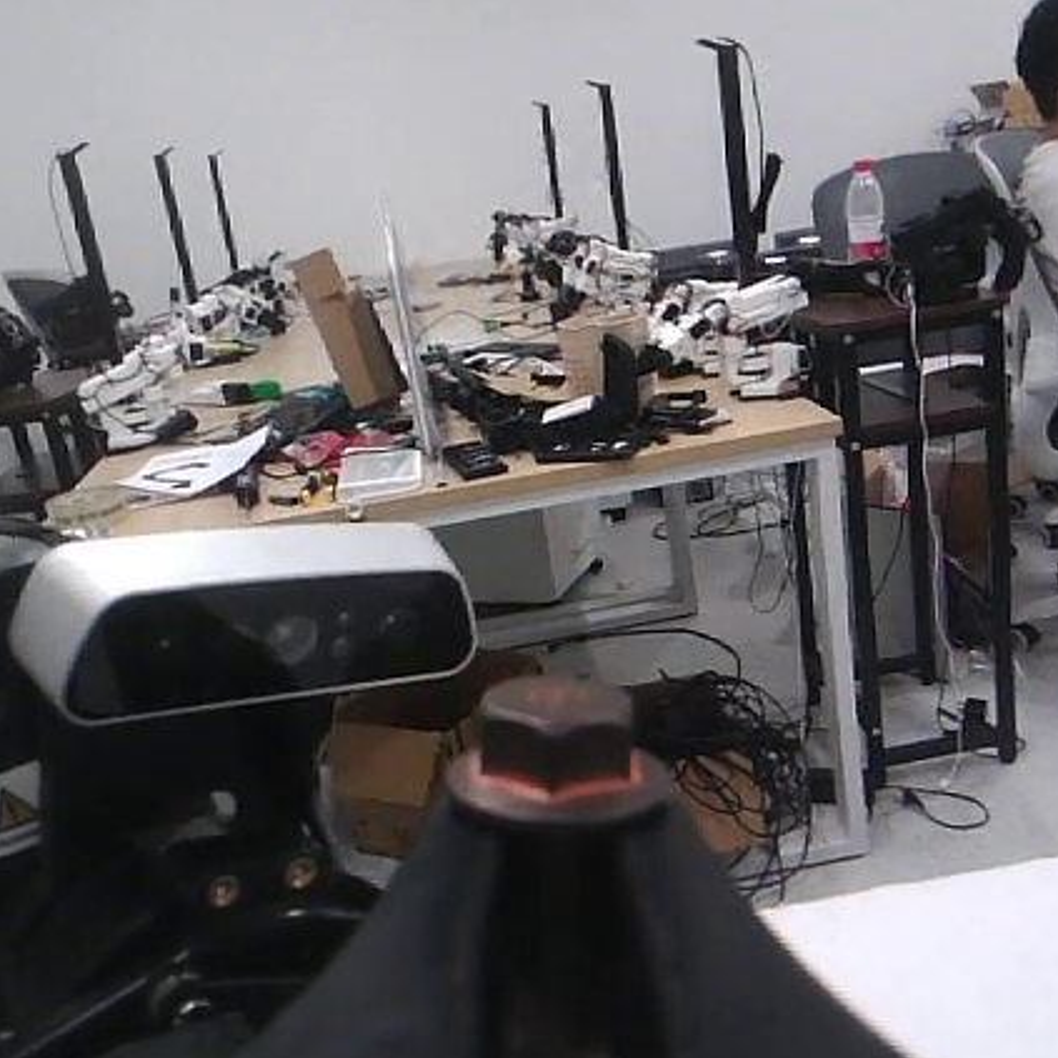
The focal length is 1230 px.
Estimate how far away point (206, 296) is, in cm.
309.5
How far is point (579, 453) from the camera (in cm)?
177.3
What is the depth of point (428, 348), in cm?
262.6
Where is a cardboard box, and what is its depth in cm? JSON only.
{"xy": [353, 333], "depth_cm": 213.6}
